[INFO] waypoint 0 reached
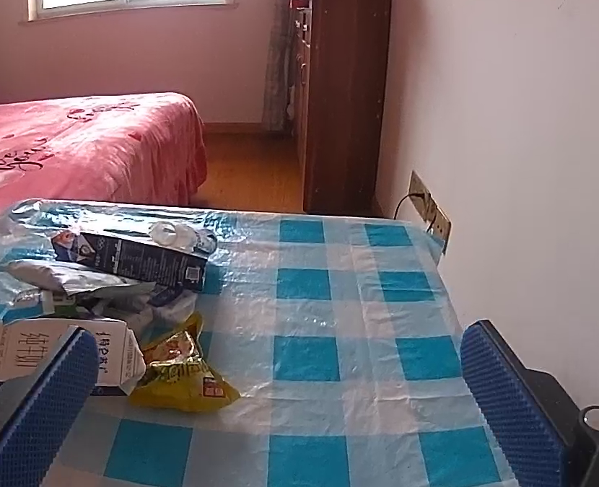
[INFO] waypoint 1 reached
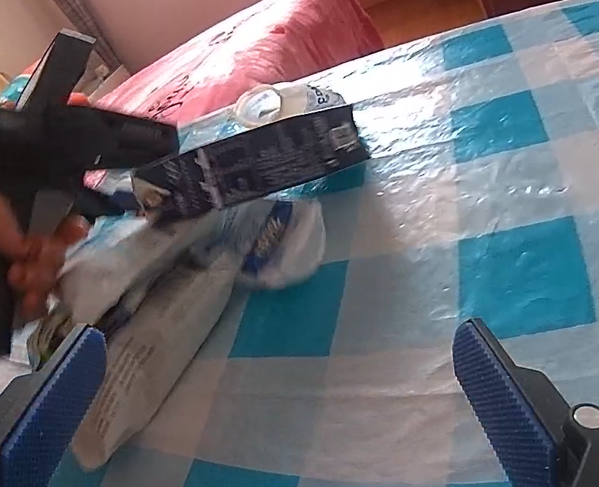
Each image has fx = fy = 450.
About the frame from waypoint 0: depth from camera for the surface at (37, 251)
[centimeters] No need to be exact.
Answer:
48
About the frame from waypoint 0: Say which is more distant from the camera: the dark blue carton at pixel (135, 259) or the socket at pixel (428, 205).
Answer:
socket
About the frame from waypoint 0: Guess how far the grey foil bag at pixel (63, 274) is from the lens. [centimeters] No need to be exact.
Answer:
35
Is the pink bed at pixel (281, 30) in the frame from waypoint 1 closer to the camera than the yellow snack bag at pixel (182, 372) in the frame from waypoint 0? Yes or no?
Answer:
No.
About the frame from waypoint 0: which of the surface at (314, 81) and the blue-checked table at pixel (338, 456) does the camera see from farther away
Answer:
surface at (314, 81)
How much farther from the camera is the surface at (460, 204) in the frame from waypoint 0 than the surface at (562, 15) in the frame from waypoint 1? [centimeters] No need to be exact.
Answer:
72
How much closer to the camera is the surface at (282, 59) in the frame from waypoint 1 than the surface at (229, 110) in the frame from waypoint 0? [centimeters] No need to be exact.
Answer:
176
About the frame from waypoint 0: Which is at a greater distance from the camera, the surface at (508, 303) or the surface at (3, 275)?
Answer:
surface at (508, 303)
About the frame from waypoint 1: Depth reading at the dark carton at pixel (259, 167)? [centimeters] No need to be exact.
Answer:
25
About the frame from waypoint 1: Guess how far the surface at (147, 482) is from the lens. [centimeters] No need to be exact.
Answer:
19
